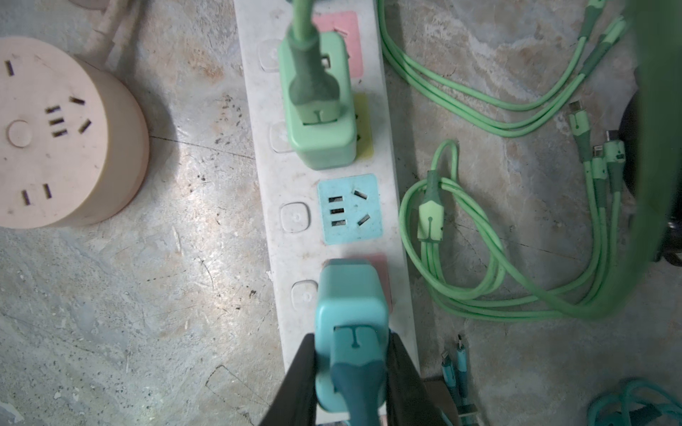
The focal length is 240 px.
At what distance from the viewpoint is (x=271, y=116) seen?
133 mm

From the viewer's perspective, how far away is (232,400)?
0.168 meters

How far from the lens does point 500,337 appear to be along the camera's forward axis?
16.9 centimetres

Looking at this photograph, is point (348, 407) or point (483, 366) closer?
point (348, 407)

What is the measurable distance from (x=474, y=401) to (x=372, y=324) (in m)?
0.150

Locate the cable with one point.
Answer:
(354, 391)

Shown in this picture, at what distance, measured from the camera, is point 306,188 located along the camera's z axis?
13.4cm

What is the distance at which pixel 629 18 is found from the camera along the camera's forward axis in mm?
162

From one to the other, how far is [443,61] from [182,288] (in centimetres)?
23.1

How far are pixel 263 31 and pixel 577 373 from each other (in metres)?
0.292

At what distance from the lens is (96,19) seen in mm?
158

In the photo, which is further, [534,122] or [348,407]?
[534,122]

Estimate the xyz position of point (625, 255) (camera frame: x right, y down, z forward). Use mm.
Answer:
(193, 30, 168)

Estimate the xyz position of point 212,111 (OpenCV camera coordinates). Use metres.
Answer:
(-0.093, -0.062, 0.162)

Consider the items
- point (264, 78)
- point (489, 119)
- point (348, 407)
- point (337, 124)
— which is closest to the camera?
point (348, 407)

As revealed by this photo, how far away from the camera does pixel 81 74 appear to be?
0.132 metres

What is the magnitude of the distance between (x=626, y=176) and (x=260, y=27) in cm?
25.0

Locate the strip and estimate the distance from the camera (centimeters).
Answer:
[272, 257], 13.6 centimeters

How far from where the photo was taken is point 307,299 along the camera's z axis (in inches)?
5.30

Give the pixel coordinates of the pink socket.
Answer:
(383, 266)
